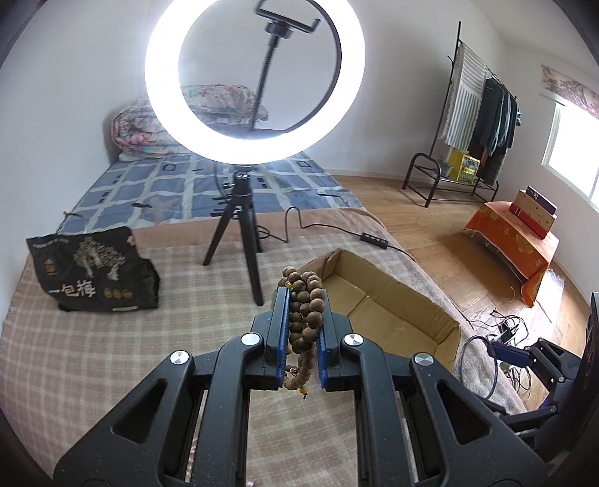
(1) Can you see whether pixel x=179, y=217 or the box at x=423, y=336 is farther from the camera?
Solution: Probably pixel x=179, y=217.
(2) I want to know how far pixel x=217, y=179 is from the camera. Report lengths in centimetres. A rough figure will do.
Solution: Depth: 76 cm.
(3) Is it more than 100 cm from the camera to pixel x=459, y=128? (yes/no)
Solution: yes
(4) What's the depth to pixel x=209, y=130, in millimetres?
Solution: It's roughly 222 mm from the lens.
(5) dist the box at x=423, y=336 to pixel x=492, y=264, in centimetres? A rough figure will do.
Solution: It's about 137 cm.
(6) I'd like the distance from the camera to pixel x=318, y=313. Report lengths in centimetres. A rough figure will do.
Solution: 9 cm.
